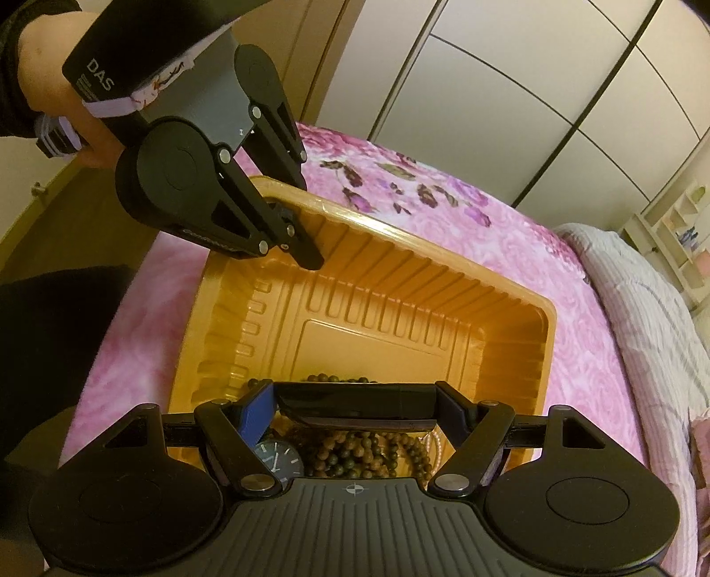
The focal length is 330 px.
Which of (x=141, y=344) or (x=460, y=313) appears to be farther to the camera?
(x=460, y=313)

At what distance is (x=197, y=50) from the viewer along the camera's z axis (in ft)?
0.30

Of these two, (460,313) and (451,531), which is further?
(460,313)

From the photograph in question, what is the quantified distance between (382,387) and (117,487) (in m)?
0.10

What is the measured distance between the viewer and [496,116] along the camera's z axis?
4.021ft

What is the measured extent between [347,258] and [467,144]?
147.1 centimetres

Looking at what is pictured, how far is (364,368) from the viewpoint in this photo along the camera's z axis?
0.24m

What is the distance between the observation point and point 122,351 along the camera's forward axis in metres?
0.21

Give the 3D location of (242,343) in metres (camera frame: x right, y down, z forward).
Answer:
(-0.075, 0.025, 0.213)

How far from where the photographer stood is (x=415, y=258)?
0.20 metres

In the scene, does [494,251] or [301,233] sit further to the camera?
[494,251]

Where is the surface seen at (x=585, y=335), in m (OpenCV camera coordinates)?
(0.417, 0.052, 0.488)

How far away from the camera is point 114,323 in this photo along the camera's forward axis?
0.708 ft

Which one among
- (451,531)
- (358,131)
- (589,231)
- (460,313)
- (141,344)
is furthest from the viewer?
(358,131)

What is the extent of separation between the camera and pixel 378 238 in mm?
191

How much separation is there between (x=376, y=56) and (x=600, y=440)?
1427mm

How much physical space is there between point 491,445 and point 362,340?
0.18 m

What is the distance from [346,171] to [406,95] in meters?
1.06

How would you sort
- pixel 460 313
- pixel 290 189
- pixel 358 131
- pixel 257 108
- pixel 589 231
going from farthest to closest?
pixel 358 131
pixel 589 231
pixel 460 313
pixel 290 189
pixel 257 108

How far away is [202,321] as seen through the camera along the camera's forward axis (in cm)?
16.1

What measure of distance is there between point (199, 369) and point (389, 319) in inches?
5.69

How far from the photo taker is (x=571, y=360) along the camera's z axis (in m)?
0.43

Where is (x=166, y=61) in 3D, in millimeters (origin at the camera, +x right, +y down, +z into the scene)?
(-64, -83, 75)
